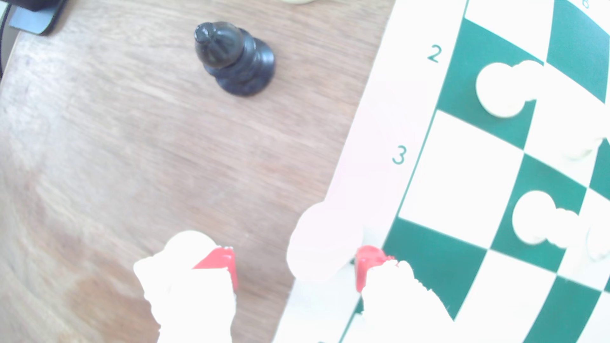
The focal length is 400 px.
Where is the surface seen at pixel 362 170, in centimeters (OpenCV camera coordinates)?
(1.3, -0.3, 12.4)

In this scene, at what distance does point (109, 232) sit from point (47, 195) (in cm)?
4.1

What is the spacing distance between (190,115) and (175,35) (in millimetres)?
31

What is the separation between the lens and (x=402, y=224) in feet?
0.409

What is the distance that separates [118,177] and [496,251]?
5.48 inches

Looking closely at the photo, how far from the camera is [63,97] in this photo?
0.127 m

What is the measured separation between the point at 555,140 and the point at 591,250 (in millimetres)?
52

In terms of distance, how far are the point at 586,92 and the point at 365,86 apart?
0.305 ft

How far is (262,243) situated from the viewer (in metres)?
0.128

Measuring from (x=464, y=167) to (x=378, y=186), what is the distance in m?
0.030

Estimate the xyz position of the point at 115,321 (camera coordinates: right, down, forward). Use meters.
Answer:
(-0.086, 0.060, 0.133)

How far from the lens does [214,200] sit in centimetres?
12.7

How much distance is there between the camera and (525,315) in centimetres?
12.6

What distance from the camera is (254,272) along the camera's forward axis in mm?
129

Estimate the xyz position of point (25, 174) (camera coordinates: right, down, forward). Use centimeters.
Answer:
(-13.8, -0.2, 13.0)

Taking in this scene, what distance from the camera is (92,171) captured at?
129 millimetres

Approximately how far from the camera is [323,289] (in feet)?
0.417

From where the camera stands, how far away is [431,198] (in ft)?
0.405
